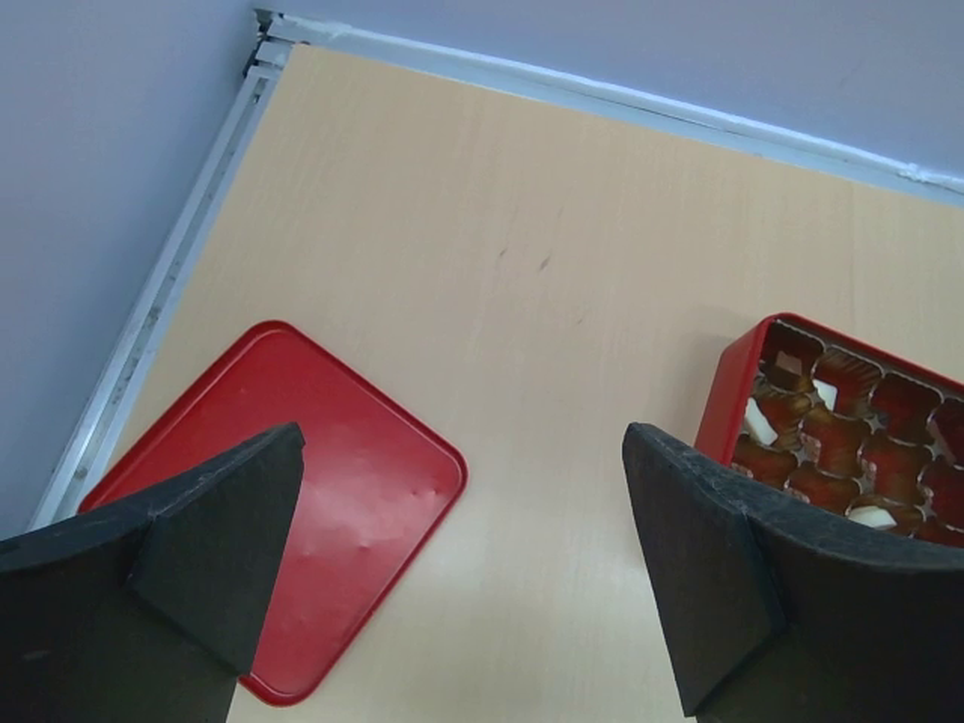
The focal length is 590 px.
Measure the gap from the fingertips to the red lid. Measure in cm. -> 25.7 cm
